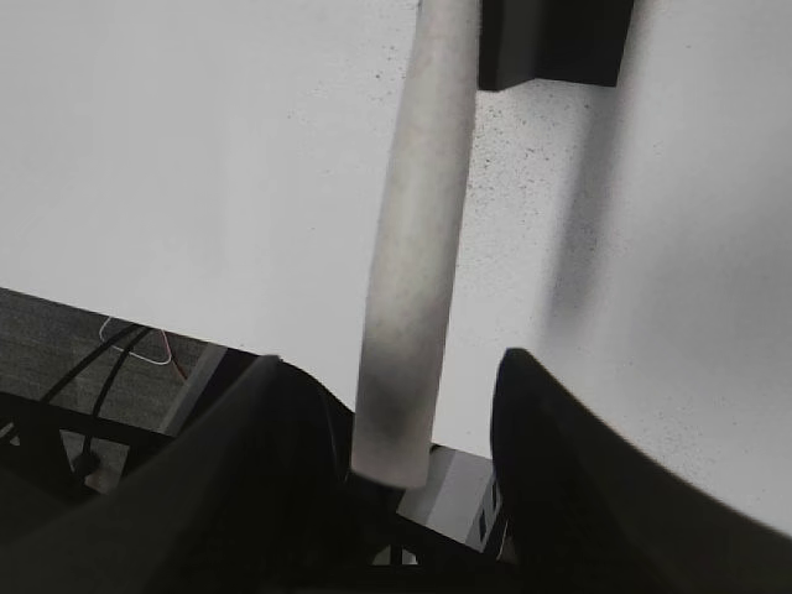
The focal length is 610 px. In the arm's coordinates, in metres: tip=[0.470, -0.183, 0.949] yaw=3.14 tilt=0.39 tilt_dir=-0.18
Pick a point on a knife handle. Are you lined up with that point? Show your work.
Knife handle: at (421, 223)
Where the gripper would land: (409, 376)
Error right in the picture ~ 0.001 m
Error up in the picture ~ 0.033 m
Picture right, in the arm's axes = (cos(yaw), sin(yaw)) = (cos(3.14), sin(3.14)) = (-1.000, 0.002)
Picture up, in the arm's axes = (-sin(yaw), cos(yaw)) = (-0.002, -1.000)
Move = error right * picture right + error up * picture up = 0.001 * (-1.000, 0.002) + 0.033 * (-0.002, -1.000) = (-0.001, -0.033) m
New position = tip + move = (0.470, -0.183) + (-0.001, -0.033) = (0.469, -0.216) m
Length of the move = sqrt((-0.001)**2 + (-0.033)**2) = 0.033 m
Lined up (within 0.02 m)? 0.033 >= 0.02, so no
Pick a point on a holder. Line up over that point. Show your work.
Holder: at (551, 42)
Where the gripper would land: (409, 376)
Error right in the picture ~ 0.004 m
Error up in the picture ~ 0.067 m
Picture right, in the arm's axes = (cos(yaw), sin(yaw)) = (cos(3.14), sin(3.14)) = (-1.000, 0.002)
Picture up, in the arm's axes = (-sin(yaw), cos(yaw)) = (-0.002, -1.000)
Move = error right * picture right + error up * picture up = 0.004 * (-1.000, 0.002) + 0.067 * (-0.002, -1.000) = (-0.004, -0.067) m
New position = tip + move = (0.470, -0.183) + (-0.004, -0.067) = (0.466, -0.250) m
Length of the move = sqrt((-0.004)**2 + (-0.067)**2) = 0.067 m
Lined up to begin with (within 0.02 m)? 0.067 >= 0.02, so no
